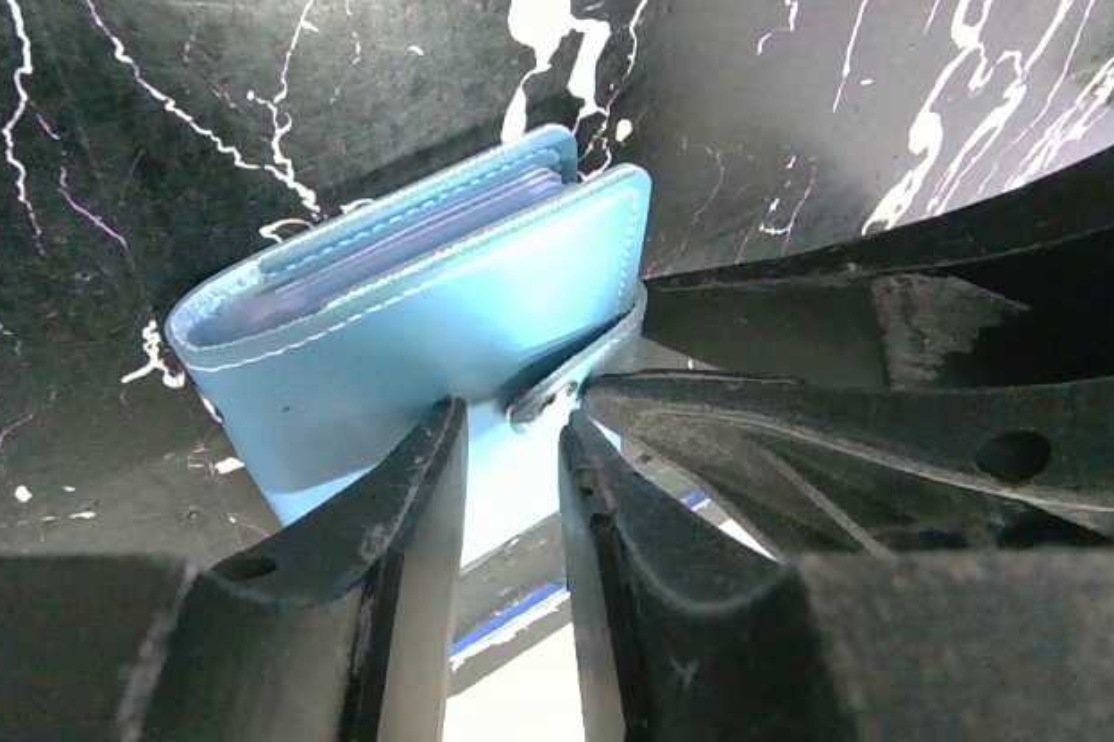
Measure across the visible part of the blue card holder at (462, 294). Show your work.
Actual size ≈ 7.7 cm
Opposite edges: (245, 460), (637, 283)
Apparent size = sqrt((637 - 245)^2 + (460 - 283)^2) = 430 px
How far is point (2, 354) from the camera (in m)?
0.10
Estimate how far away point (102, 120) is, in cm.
9.1
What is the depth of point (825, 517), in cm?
15.0
